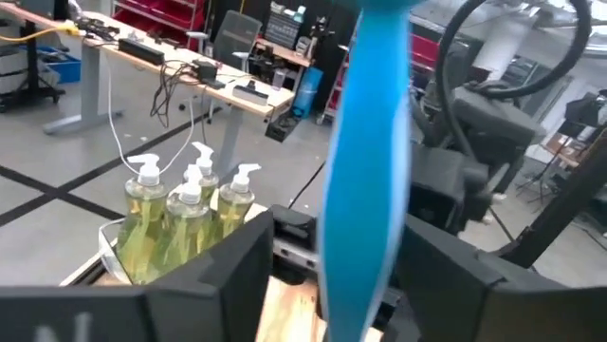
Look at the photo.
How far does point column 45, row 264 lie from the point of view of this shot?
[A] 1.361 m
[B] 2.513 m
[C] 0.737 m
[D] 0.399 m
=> A
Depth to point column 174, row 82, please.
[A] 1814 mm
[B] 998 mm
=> A
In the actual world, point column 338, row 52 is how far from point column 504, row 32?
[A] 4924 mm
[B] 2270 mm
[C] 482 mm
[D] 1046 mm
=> B
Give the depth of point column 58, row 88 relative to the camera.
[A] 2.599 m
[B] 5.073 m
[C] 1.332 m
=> A
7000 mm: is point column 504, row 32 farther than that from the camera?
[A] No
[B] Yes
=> A
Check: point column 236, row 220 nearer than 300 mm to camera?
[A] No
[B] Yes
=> A
